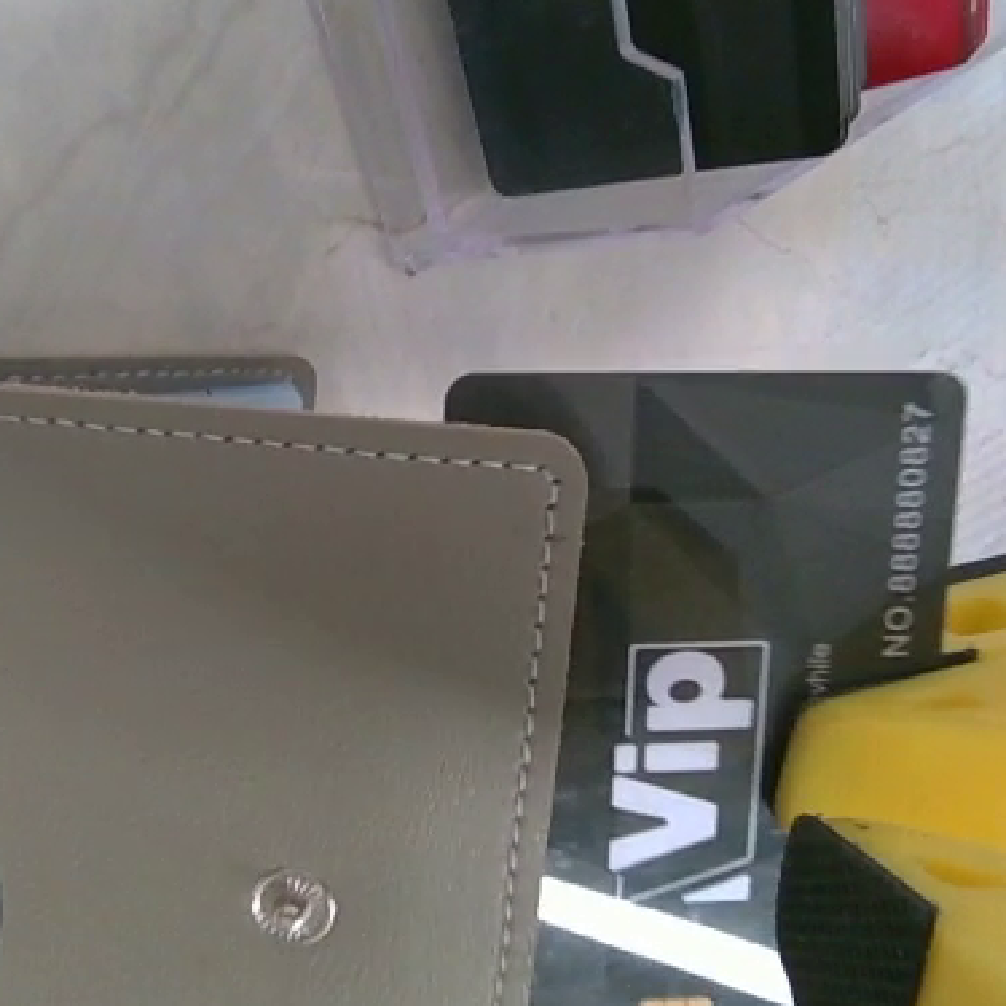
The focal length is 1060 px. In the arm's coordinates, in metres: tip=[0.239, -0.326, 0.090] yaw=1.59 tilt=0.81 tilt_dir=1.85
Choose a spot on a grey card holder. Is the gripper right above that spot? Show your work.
Grey card holder: pixel (183, 688)
Spot straight below the gripper: (309, 826)
Gap right in the picture: about -0.006 m
Gap up in the picture: about 0.012 m
Picture right, in the arm's axes = (cos(yaw), sin(yaw)) = (cos(1.59), sin(1.59)) = (-0.019, 1.000)
Picture up, in the arm's axes = (-sin(yaw), cos(yaw)) = (-1.000, -0.019)
Move = gap right * picture right + gap up * picture up = -0.006 * (-0.019, 1.000) + 0.012 * (-1.000, -0.019) = (-0.012, -0.006) m
New position = tip + move = (0.239, -0.326) + (-0.012, -0.006) = (0.227, -0.332) m
Distance to move = sqrt((-0.012)^2 + (-0.006)^2) = 0.013 m
Lined up (within 0.02 m)? 0.013 < 0.02, so yes
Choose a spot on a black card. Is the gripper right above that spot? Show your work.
Black card: pixel (717, 556)
Spot straight below the gripper: (309, 826)
Gap right in the picture: about 0.038 m
Gap up in the picture: about 0.022 m
Picture right, in the arm's axes = (cos(yaw), sin(yaw)) = (cos(1.59), sin(1.59)) = (-0.019, 1.000)
Picture up, in the arm's axes = (-sin(yaw), cos(yaw)) = (-1.000, -0.019)
Move = gap right * picture right + gap up * picture up = 0.038 * (-0.019, 1.000) + 0.022 * (-1.000, -0.019) = (-0.023, 0.038) m
New position = tip + move = (0.239, -0.326) + (-0.023, 0.038) = (0.216, -0.288) m
Distance to move = sqrt((-0.023)^2 + 0.038^2) = 0.044 m
Lined up (within 0.02 m)? 0.044 >= 0.02, so no
